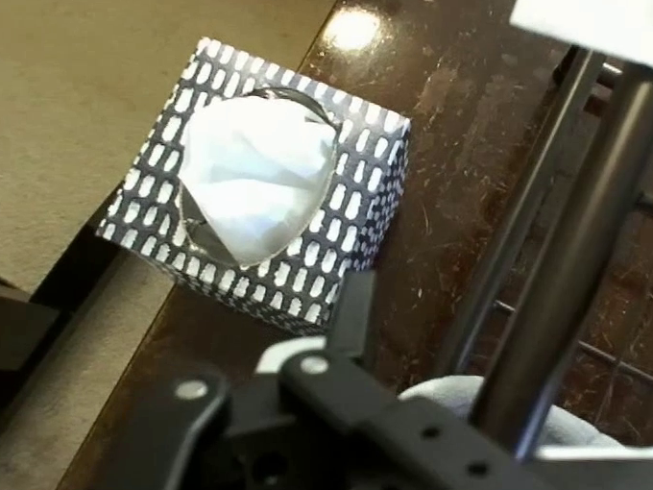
Check whether the distance from the camera to the patterned tissue box at pixel (368,196) is below 720 mm. Reply YES or NO. Answer: YES
Kindly provide the distance between the spot at (472,451) and the patterned tissue box at pixel (368,196). Reply in plain English. Answer: approx 253 mm
The spot at (437,471) nearer to the lens than the spot at (67,245)? Reply YES or NO. Answer: YES
